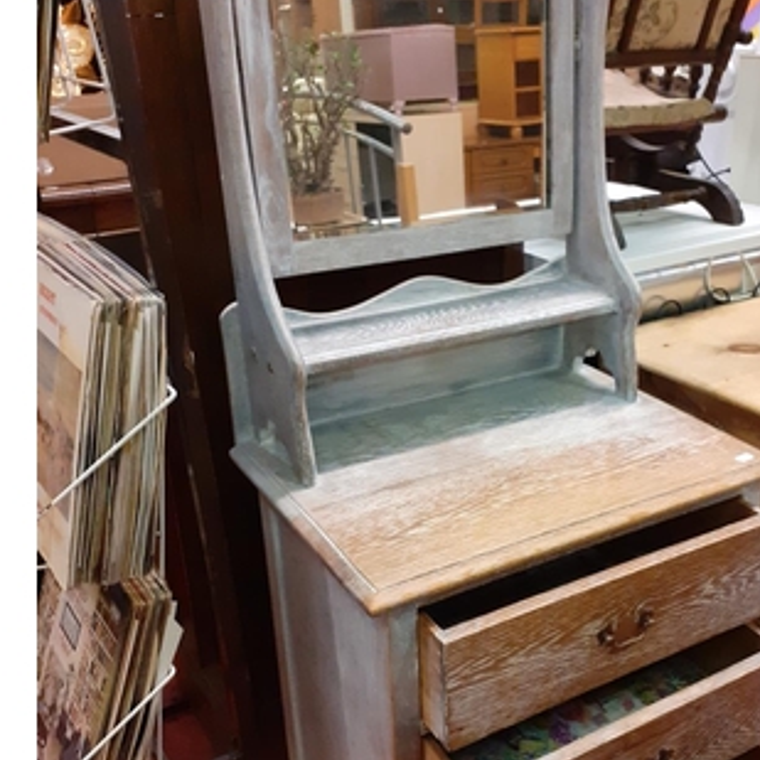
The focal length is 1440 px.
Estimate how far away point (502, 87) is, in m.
2.144
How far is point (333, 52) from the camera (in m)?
2.011
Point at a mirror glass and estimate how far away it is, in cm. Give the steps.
Pixel: (409, 89)
Edge pixels: (274, 40), (544, 141)
Size in pixels = sqrt((544 - 274)^2 + (141 - 40)^2) = 288 px
Actual size ≈ 41.6 cm
Distance from the camera = focal length * actual size / size in pixels = 1440 * 41.6 / 288 = 208.0 cm
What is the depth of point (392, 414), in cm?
224.8
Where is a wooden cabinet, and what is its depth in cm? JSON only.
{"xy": [527, 689], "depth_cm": 190.9}
